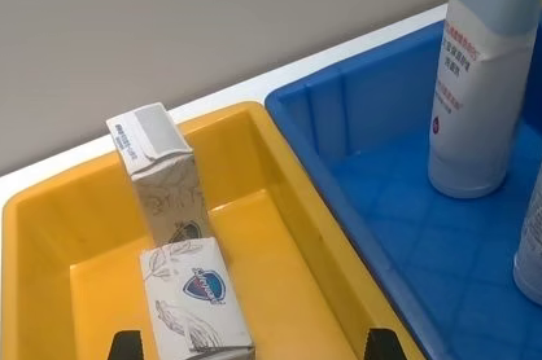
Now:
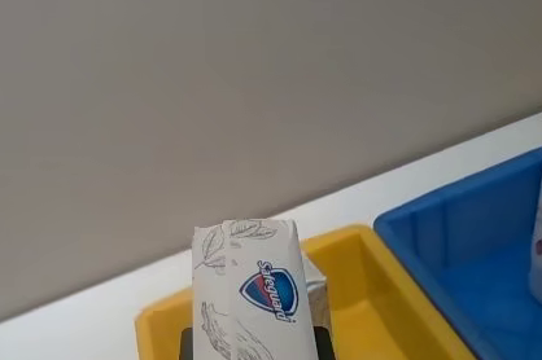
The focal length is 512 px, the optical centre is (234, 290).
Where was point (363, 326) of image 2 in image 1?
[257, 217]
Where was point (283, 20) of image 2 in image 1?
out of view
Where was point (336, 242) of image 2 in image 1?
[224, 121]
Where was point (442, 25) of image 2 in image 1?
out of view
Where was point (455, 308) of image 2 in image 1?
[335, 186]
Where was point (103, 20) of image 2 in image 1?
out of view
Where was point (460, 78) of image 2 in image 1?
out of view
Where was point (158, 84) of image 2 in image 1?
out of view
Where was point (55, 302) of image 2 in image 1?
out of view
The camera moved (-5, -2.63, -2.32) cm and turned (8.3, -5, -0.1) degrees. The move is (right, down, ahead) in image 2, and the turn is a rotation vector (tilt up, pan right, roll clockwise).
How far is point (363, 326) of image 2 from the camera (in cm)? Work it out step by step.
In image 1: (257, 217)
Lens distortion: small
With the camera's turn undone = (257, 217) rotated by (-8.3, 5, 0.1) degrees = (302, 292)
Parallax in x = 302 - 363 = -61 px
Pixels from centre = 302 - 234 = 68 px
Depth = (focal length * move right - pixels from centre * move ahead) / parallax = (512 * (-5) - 68 * (-2.32)) / (-61) = (-2560 - (-157.76)) / (-61) = -2402.24 / (-61) = 39.4 cm
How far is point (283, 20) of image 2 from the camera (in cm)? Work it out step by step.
In image 1: out of view, so can't triangulate
Estimated depth: about 40.3 cm
